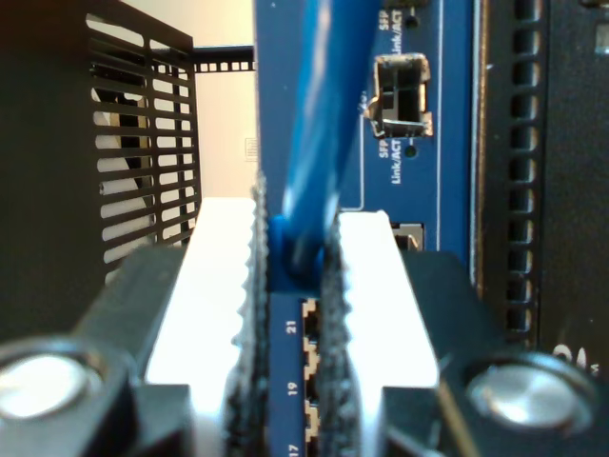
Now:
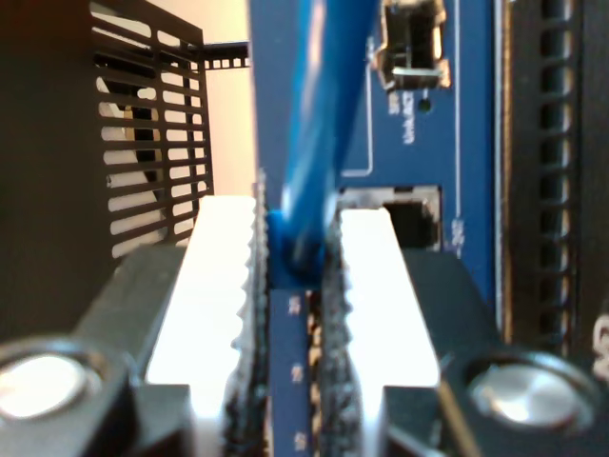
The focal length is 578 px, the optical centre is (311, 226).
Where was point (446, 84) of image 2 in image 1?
[430, 133]
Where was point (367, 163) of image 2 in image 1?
[359, 201]
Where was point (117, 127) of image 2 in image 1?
[110, 135]
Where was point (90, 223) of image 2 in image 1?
[82, 229]
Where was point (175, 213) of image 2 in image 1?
[164, 219]
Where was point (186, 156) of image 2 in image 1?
[174, 162]
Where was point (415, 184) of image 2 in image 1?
[401, 222]
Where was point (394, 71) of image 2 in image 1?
[384, 120]
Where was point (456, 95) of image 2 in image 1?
[438, 145]
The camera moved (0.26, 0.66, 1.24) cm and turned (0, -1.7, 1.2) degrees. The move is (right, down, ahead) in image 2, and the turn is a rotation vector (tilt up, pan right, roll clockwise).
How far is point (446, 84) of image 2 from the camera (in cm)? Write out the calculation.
Same point in image 1: (430, 133)
Lens distortion: small
Without the rotation = (430, 133) rotated by (0, 1.7, -1.2) degrees = (446, 130)
Shift in y = 130 - 84 = 46 px
Pixels from centre = 130 - 226 = -96 px
Depth = (focal length * move down - pixels from centre * move ahead) / shift = (578 * 0.66 - (-96) * 1.24) / 46 = (381.48 - (-119.04)) / 46 = 500.52 / 46 = 10.9 cm
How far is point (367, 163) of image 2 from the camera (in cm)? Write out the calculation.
Same point in image 1: (359, 201)
Lens distortion: small
Without the rotation = (359, 201) rotated by (0, 1.7, -1.2) degrees = (376, 200)
Shift in y = 200 - 163 = 37 px
Pixels from centre = 200 - 226 = -26 px
Depth = (focal length * move down - pixels from centre * move ahead) / shift = (578 * 0.66 - (-26) * 1.24) / 37 = (381.48 - (-32.24)) / 37 = 413.72 / 37 = 11.2 cm
